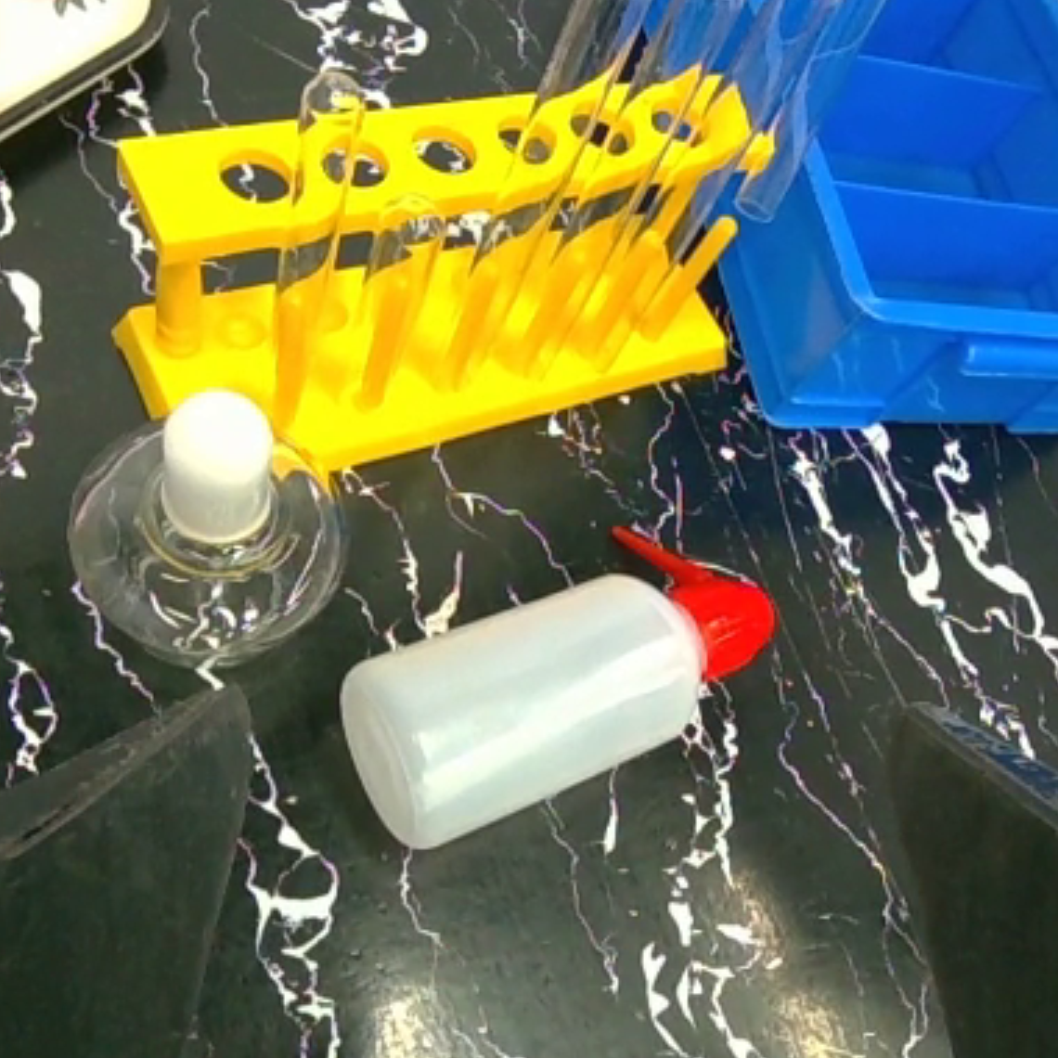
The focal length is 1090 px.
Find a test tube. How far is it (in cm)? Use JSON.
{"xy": [310, 285], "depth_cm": 32.3}
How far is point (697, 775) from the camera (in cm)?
38.8
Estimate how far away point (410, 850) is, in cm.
34.4
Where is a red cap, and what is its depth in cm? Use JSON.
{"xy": [730, 611], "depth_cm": 37.2}
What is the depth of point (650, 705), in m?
0.341
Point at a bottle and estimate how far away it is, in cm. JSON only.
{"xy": [477, 722], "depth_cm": 31.1}
